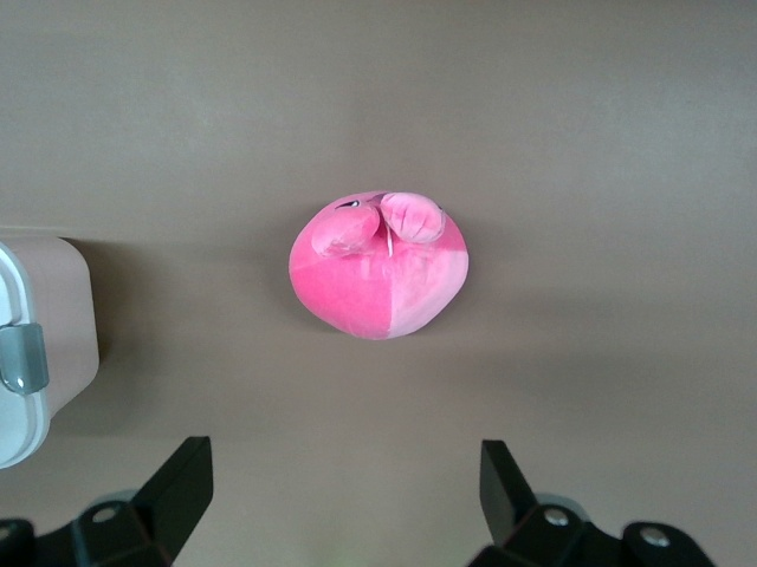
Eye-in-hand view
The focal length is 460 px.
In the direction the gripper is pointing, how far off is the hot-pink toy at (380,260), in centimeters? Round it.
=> About 24 cm.
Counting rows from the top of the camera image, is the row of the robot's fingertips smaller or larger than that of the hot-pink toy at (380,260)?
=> Larger.
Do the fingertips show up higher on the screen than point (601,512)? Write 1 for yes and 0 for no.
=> 1.
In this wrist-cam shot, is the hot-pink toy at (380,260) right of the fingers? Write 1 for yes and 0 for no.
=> 1
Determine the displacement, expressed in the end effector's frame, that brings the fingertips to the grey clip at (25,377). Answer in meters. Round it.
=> Left by 0.30 m, then down by 0.05 m, then forward by 0.23 m.
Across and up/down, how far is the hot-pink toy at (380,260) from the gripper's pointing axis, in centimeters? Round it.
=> Right by 1 cm, then up by 5 cm.
